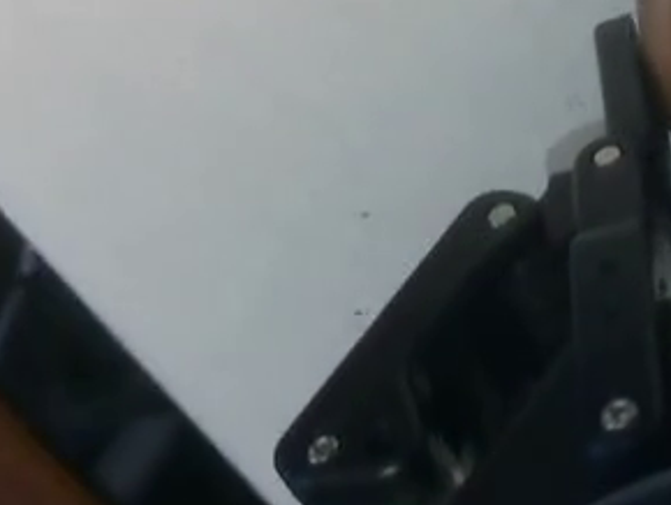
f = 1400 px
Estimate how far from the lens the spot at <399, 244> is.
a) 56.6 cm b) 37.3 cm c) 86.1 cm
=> a) 56.6 cm
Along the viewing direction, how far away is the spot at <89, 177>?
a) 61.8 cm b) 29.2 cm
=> a) 61.8 cm
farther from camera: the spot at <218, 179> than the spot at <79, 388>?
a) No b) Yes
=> a) No
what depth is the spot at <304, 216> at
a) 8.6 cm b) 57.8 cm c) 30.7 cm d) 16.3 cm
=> b) 57.8 cm
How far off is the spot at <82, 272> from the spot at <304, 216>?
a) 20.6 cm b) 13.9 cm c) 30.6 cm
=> b) 13.9 cm
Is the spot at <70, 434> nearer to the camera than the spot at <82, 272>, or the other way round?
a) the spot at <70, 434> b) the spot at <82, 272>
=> b) the spot at <82, 272>
